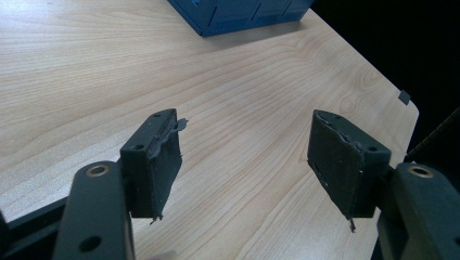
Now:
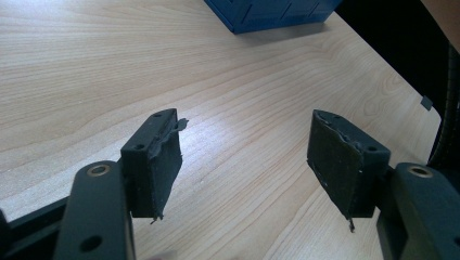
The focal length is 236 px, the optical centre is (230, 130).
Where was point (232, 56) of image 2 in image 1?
[199, 61]
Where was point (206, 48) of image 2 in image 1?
[171, 53]
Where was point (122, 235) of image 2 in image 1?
on the gripper
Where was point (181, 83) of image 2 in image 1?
[142, 92]
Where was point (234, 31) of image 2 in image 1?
[203, 35]
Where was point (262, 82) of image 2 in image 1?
[231, 86]
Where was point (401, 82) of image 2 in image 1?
[379, 78]
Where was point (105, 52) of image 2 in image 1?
[57, 63]
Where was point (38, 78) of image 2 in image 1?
out of view
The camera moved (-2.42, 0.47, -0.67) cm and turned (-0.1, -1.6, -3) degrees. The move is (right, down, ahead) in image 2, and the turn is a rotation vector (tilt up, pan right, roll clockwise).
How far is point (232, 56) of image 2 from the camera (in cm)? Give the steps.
In image 1: (199, 61)
Lens distortion: small
Without the rotation = (199, 61) rotated by (0.1, 1.6, 3) degrees = (209, 59)
Shift in x = 209 - 232 = -23 px
Pixels from centre = 209 - 230 = -21 px
Depth = (focal length * move right - pixels from centre * move ahead) / shift = (236 * (-2.42) - (-21) * (-0.67)) / (-23) = (-571.12 - 14.07) / (-23) = -585.19 / (-23) = 25.4 cm
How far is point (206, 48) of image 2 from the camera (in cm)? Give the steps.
In image 1: (171, 53)
Lens distortion: small
Without the rotation = (171, 53) rotated by (0.1, 1.6, 3) degrees = (182, 50)
Shift in x = 182 - 206 = -24 px
Pixels from centre = 182 - 230 = -48 px
Depth = (focal length * move right - pixels from centre * move ahead) / shift = (236 * (-2.42) - (-48) * (-0.67)) / (-24) = (-571.12 - 32.16) / (-24) = -603.28 / (-24) = 25.1 cm
